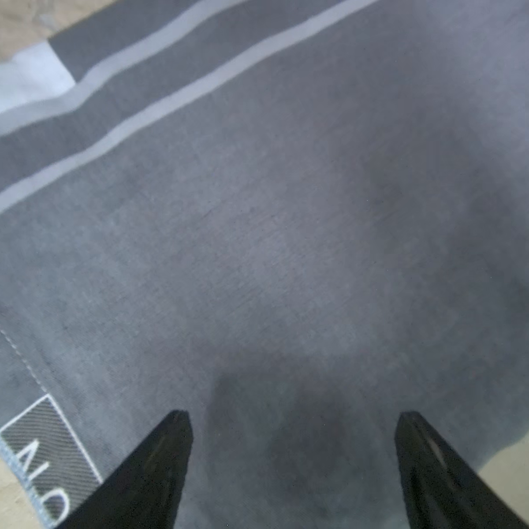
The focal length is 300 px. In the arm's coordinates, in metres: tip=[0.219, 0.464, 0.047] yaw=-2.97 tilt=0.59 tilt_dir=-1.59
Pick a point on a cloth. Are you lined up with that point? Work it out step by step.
Cloth: pixel (295, 221)
Spot straight below the gripper: (286, 399)
Offset right in the image ≈ 0.002 m
Offset up in the image ≈ 0.071 m
Image right, in the arm's axes = (cos(yaw), sin(yaw)) = (cos(-2.97), sin(-2.97)) = (-0.985, -0.171)
Image up, in the arm's axes = (-sin(yaw), cos(yaw)) = (0.171, -0.985)
Move = offset right × image right + offset up × image up = 0.002 × (-0.985, -0.171) + 0.071 × (0.171, -0.985) = (0.010, -0.070) m
New position = tip + move = (0.219, 0.464) + (0.010, -0.070) = (0.229, 0.394) m
Length of the move = √(0.010² + (-0.070)²) = 0.071 m
Lined up (within 0.02 m)? 0.071 ≥ 0.02, so no
